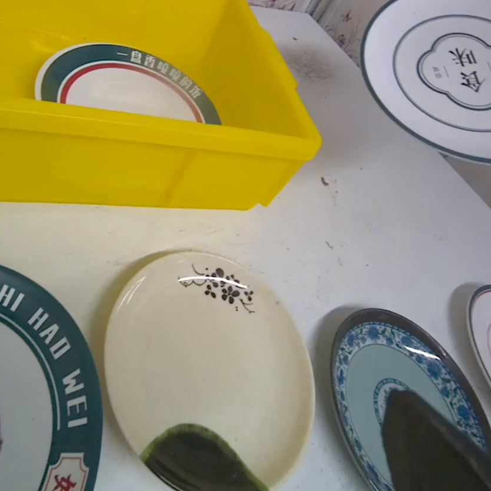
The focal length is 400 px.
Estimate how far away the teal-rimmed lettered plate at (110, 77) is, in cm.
39.0
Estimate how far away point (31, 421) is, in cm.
21.8
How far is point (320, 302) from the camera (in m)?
0.357
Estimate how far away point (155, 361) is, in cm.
26.5
